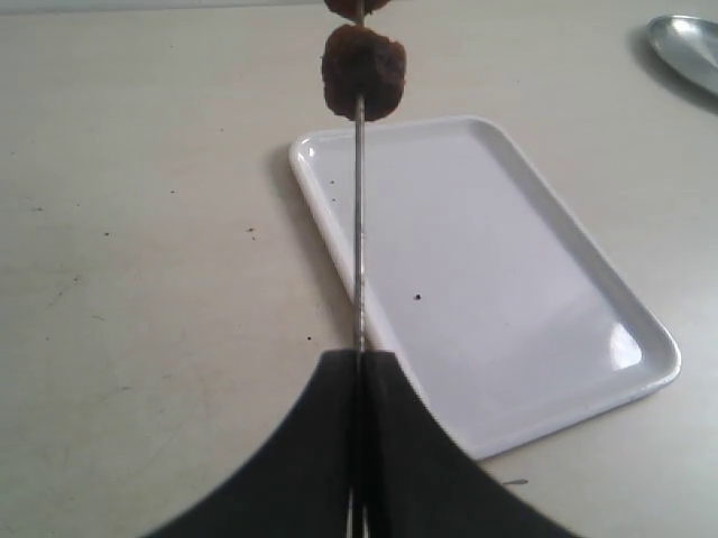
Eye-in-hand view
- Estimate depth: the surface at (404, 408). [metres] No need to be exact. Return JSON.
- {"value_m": 0.09}
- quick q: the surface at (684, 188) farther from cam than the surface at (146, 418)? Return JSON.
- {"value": true}
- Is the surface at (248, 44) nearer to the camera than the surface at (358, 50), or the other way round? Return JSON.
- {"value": "surface at (358, 50)"}
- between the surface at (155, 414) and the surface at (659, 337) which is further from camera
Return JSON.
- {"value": "surface at (659, 337)"}
